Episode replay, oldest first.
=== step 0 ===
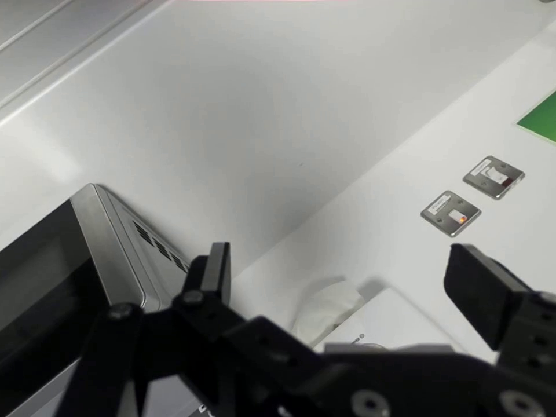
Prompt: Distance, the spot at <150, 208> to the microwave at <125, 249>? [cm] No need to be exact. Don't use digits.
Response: Twenty-two centimetres.

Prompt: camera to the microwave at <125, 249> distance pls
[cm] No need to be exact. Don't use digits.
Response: Fifty-two centimetres.

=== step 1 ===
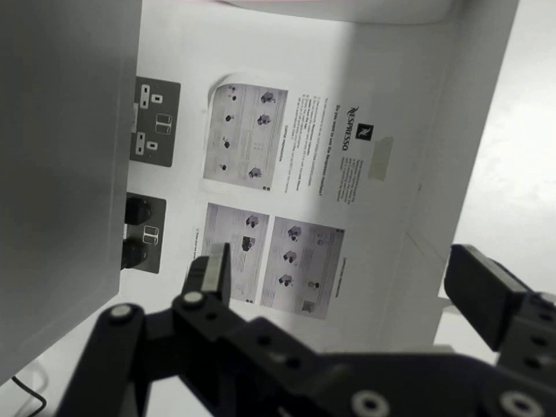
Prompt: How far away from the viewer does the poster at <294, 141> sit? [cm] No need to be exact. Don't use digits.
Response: Sixty-nine centimetres.

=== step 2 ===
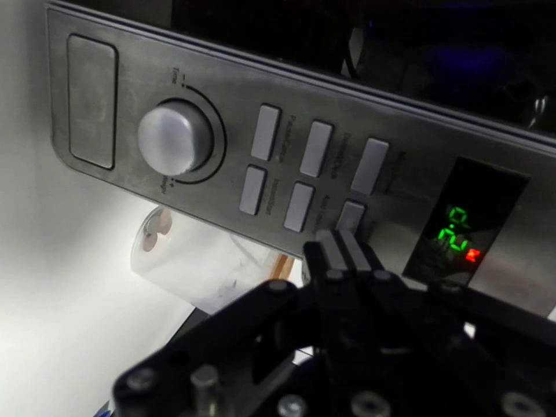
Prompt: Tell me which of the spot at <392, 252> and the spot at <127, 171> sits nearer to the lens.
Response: The spot at <392, 252>.

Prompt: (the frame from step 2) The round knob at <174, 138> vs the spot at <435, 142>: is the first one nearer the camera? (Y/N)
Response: N.

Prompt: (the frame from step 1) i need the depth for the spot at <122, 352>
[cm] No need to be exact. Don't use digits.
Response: Nine centimetres.

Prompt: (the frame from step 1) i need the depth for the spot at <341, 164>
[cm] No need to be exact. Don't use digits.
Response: Sixty-nine centimetres.

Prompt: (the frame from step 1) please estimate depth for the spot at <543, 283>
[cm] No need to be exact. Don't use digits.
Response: Thirty-nine centimetres.

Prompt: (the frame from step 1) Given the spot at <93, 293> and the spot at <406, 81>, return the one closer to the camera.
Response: The spot at <93, 293>.

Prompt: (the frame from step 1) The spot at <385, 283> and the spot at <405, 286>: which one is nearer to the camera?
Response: The spot at <405, 286>.

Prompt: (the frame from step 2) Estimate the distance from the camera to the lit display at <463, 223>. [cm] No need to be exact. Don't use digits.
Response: Seventeen centimetres.

